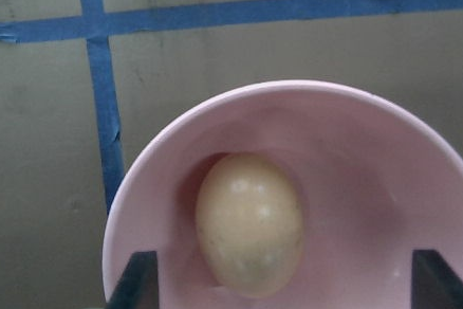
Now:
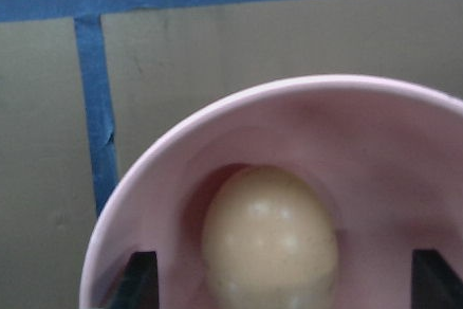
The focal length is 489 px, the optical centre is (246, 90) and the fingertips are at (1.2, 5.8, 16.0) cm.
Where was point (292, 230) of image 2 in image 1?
[266, 200]
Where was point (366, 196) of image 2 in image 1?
[323, 176]
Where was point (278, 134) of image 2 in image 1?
[253, 128]
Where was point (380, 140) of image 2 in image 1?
[331, 131]
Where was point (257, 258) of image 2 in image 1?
[240, 221]
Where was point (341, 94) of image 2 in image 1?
[299, 95]
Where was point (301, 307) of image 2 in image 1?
[273, 259]
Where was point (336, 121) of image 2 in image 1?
[297, 116]
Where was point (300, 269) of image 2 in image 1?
[274, 227]
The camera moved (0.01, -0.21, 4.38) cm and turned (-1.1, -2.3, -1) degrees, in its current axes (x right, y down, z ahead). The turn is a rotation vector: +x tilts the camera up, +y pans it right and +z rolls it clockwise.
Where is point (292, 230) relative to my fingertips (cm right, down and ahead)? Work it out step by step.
Same point in image 1: (266, 200)
Lens distortion: small
Without the rotation = (266, 200) rotated by (1.1, 2.3, 1) degrees = (284, 191)
Parallax in y = 191 - 230 = -39 px
Pixels from centre = 191 - 90 = 101 px
Depth = (focal length · move down - pixels from centre · move ahead) / parallax = (489 · (-0.21) - 101 · 4.38) / (-39) = (-102.69 - 442.38) / (-39) = -545.07 / (-39) = 14.0 cm
Right of the camera = (x - centre x) · depth / focal length = (292 - 246) · 14.0 / 489 = 1.3 cm
Down from the camera = (y - centre y) · depth / focal length = (230 - 90) · 14.0 / 489 = 4.0 cm
Offset = (right, down, depth) - fingertips = (1.3, 4.0, 14.0) - (1.2, 5.8, 16.0) = (0.1, -1.8, -2.0) cm
Between the fingers? no
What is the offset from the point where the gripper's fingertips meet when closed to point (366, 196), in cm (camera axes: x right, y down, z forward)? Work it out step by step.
Same point in image 1: (323, 176)
Lens distortion: small
Without the rotation = (323, 176) rotated by (1.1, 2.3, 1) degrees = (342, 168)
Parallax in y = 168 - 196 = -28 px
Pixels from centre = 168 - 90 = 78 px
Depth = (focal length · move down - pixels from centre · move ahead) / parallax = (489 · (-0.21) - 78 · 4.38) / (-28) = (-102.69 - 341.64) / (-28) = -444.33 / (-28) = 15.9 cm
Right of the camera = (x - centre x) · depth / focal length = (366 - 246) · 15.9 / 489 = 3.9 cm
Down from the camera = (y - centre y) · depth / focal length = (196 - 90) · 15.9 / 489 = 3.4 cm
Offset = (right, down, depth) - fingertips = (3.9, 3.4, 15.9) - (1.2, 5.8, 16.0) = (2.7, -2.4, -0.1) cm
Between the fingers? no
